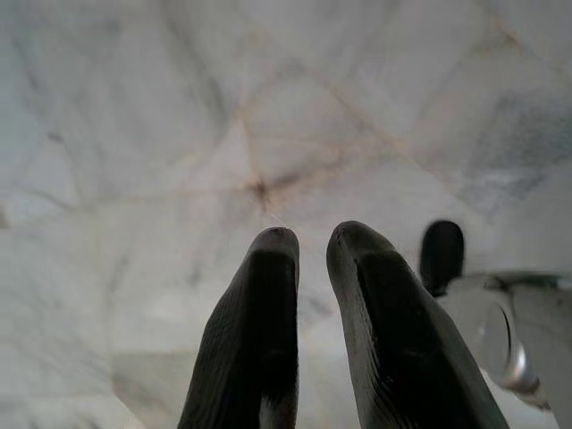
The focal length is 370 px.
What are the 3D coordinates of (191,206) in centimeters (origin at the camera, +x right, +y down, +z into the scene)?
(-19.4, -1.3, 72.8)

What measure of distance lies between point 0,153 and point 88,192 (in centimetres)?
25.6

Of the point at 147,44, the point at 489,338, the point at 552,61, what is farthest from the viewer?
the point at 147,44

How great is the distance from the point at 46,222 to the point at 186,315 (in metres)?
0.416

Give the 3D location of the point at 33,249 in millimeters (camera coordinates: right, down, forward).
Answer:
(-600, 85, 850)

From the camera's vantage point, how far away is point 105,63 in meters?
0.827

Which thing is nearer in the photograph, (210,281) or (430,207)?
(430,207)

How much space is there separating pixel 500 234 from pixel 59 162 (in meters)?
0.932

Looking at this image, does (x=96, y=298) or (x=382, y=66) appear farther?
(x=96, y=298)

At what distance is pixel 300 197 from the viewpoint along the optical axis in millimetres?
676

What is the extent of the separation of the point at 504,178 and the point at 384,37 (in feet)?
1.058

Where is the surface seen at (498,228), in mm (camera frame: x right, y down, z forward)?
(356, 25, 613)

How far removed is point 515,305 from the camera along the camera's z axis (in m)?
0.281

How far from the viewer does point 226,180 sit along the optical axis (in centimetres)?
70.6

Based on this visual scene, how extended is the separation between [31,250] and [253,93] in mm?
644

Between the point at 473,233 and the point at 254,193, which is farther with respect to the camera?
the point at 254,193

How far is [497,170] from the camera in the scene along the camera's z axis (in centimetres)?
61.1

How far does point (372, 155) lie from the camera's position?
0.650 meters

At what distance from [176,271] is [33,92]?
1.831ft

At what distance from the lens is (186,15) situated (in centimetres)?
76.9

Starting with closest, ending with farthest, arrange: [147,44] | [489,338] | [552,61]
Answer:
[489,338] → [552,61] → [147,44]

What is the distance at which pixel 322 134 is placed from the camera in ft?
2.188

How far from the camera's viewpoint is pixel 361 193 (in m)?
0.655
